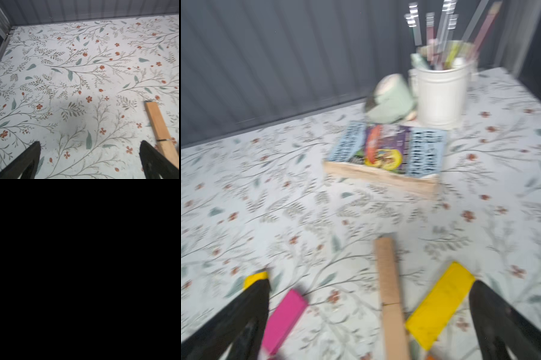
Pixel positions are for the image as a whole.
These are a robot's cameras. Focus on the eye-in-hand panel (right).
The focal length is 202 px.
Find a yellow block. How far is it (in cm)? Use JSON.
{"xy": [440, 302], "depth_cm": 22.4}
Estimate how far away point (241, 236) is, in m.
0.34
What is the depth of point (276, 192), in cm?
38.6
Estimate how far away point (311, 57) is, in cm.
44.3
